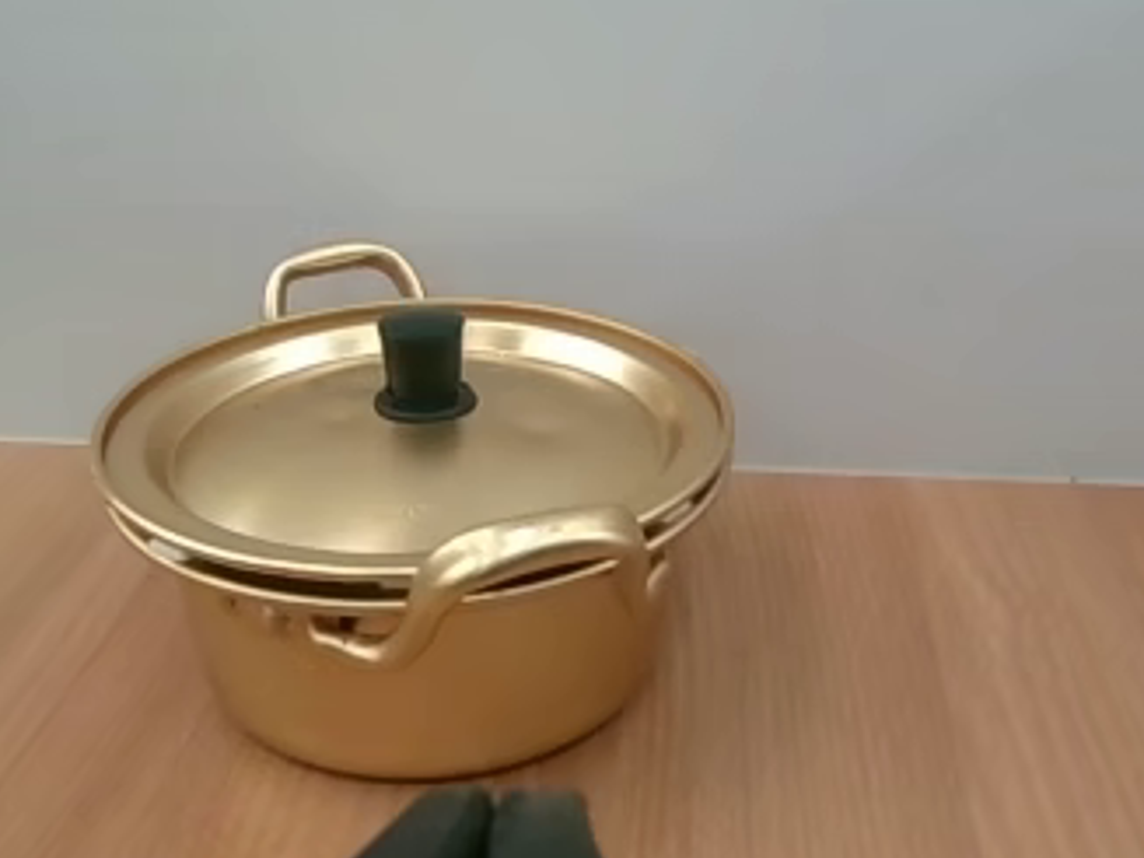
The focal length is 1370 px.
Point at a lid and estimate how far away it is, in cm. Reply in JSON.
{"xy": [323, 443], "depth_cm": 35.4}
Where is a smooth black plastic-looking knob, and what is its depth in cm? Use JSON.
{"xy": [425, 344], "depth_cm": 35.6}
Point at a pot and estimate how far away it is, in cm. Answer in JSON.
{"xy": [418, 506], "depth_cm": 32.2}
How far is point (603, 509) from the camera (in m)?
0.31
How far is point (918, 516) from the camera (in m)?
0.48
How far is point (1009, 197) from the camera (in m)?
0.45
